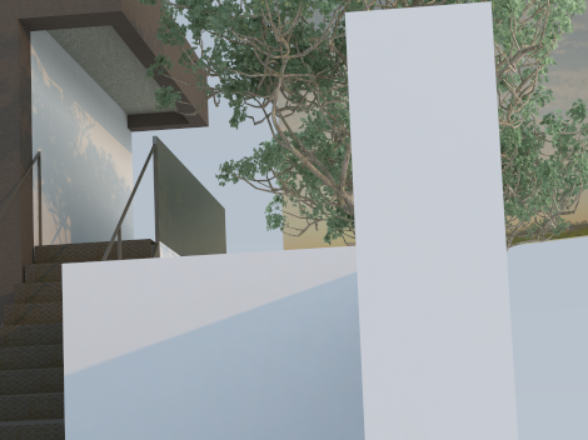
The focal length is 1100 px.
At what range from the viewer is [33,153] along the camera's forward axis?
10870 millimetres

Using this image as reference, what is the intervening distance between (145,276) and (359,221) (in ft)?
14.6

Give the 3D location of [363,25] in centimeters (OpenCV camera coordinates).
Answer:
(23, -64, 375)

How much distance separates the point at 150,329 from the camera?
7.80 meters

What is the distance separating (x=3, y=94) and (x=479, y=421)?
8.15m

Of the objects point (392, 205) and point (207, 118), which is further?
point (207, 118)

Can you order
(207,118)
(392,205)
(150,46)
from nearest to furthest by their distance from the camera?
(392,205) < (150,46) < (207,118)

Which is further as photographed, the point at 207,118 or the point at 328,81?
the point at 207,118

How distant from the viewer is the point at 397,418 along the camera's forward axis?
3.46 meters

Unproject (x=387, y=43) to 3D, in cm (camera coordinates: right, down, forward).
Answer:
(31, -58, 373)

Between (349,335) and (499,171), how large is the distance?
4.12 meters

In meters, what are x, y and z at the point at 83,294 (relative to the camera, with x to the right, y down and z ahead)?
(-1.48, 0.53, 7.92)

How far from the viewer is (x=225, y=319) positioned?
774cm

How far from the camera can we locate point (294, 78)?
9822 mm

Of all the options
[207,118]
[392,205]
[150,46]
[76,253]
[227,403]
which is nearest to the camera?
[392,205]

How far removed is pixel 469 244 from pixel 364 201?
37cm

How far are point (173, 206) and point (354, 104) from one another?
305 inches

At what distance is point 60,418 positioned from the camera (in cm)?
846

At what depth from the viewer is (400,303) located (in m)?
3.54

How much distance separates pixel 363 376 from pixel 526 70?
342 inches

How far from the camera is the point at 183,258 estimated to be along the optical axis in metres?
7.87

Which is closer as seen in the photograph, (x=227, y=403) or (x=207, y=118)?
(x=227, y=403)

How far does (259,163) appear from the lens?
1154 cm
